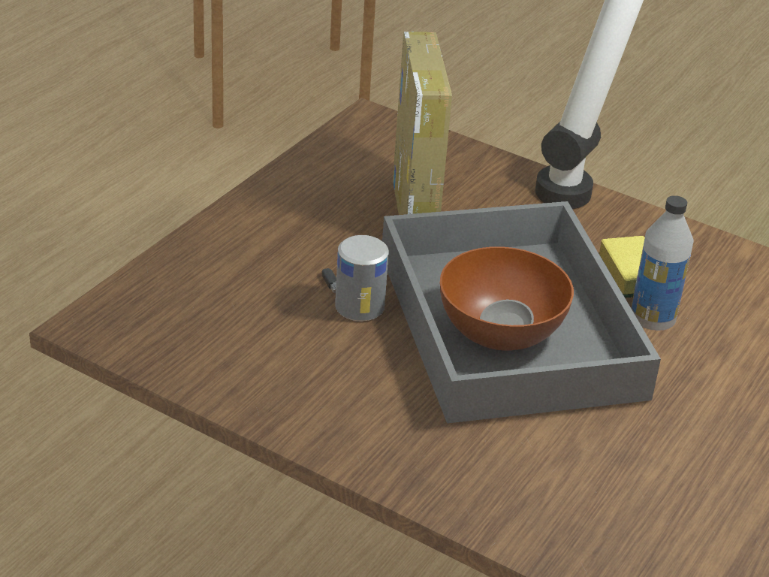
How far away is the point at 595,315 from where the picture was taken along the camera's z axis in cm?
226.4

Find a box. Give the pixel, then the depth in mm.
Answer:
(421, 125), 2248 mm

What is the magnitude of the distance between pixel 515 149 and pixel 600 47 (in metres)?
1.500

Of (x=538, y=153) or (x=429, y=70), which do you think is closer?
(x=429, y=70)

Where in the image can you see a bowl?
[501,282]

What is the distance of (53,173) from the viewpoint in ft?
11.833

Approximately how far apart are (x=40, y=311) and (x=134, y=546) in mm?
722

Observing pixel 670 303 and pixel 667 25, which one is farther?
pixel 667 25

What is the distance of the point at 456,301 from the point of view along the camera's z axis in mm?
2226

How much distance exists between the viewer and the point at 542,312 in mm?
2231

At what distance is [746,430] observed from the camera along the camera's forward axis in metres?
2.078

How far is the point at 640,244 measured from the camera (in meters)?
2.367

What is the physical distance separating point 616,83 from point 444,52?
48.7 cm

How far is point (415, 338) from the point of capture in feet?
7.175

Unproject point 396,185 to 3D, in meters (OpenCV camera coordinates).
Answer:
(0.019, -0.171, 2.492)

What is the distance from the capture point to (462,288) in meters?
2.242

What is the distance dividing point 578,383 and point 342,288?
1.242ft

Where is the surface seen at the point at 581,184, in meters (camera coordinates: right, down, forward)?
(0.328, -0.173, 2.502)
